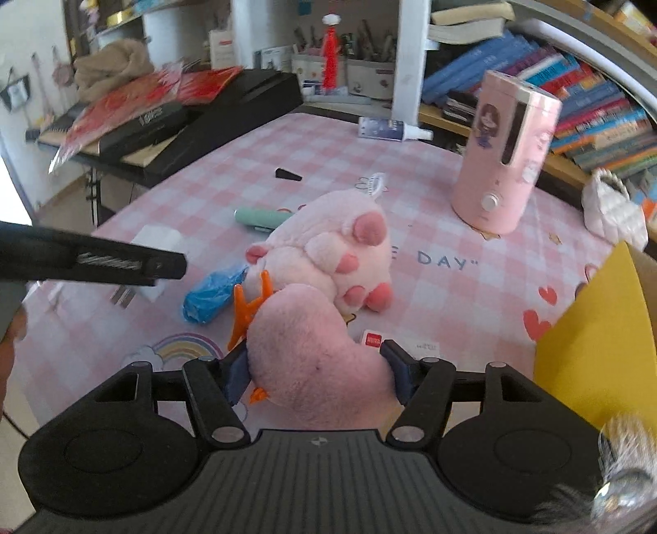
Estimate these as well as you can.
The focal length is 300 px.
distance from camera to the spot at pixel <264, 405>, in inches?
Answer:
7.1
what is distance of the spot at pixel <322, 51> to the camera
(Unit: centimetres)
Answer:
57.1
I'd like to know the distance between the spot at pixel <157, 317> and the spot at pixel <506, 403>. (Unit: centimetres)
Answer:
23.9
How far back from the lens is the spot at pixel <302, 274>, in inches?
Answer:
7.4
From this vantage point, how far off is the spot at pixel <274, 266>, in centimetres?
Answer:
19.1
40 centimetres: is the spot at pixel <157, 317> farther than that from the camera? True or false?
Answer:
false
